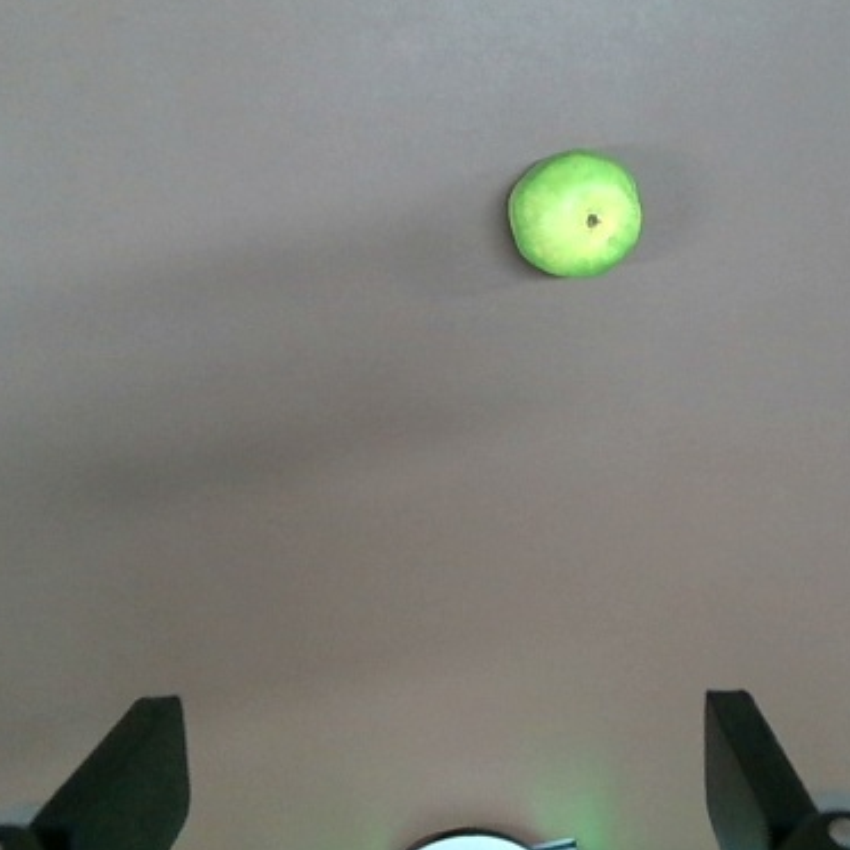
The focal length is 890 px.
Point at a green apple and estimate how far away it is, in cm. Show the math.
Pixel: (577, 201)
Edges: (511, 227), (638, 202)
Size in the image = √((638 - 511)² + (227 - 202)²) = 129 px
Actual size ≈ 7.7 cm
Depth = focal length · actual size / size in the image = 890 · 7.7 / 129 = 53.1 cm
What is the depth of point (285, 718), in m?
0.675
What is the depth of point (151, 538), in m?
0.619
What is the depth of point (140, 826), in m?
0.130
